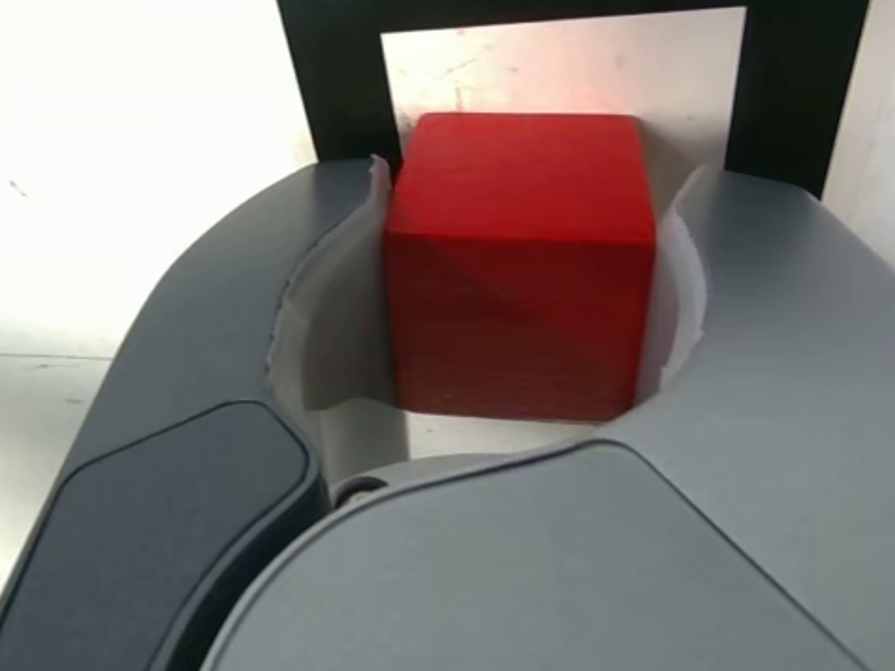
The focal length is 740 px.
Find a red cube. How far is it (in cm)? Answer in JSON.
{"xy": [518, 237], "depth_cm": 10.5}
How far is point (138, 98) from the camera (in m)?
0.15
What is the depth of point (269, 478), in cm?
6.8
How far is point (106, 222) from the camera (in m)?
0.17
